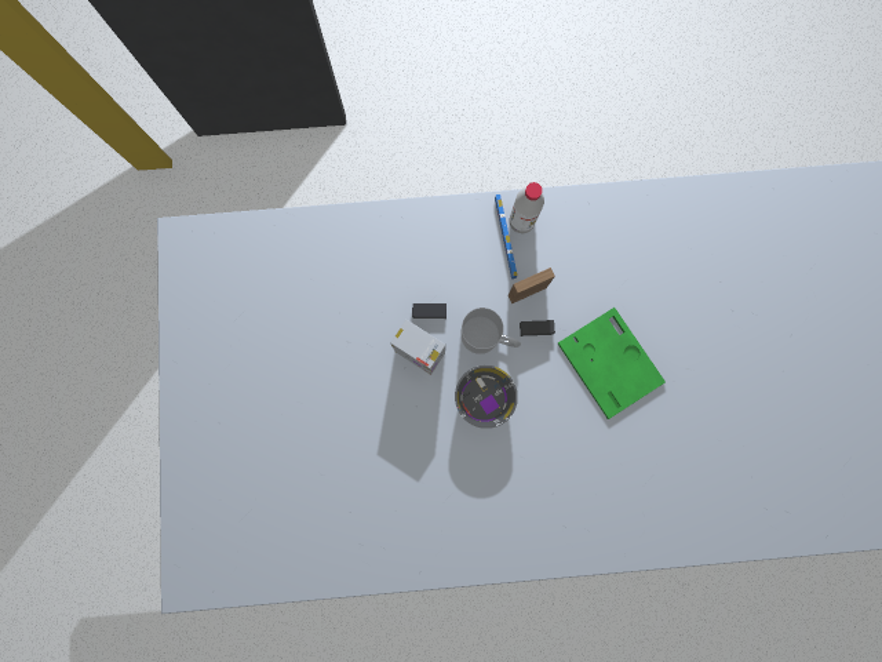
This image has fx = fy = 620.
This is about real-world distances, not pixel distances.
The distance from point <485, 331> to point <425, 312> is 13 centimetres.
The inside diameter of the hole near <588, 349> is 2 centimetres.
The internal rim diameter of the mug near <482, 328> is 8 centimetres.
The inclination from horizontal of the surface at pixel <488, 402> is 0°.
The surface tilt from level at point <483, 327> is 1°.
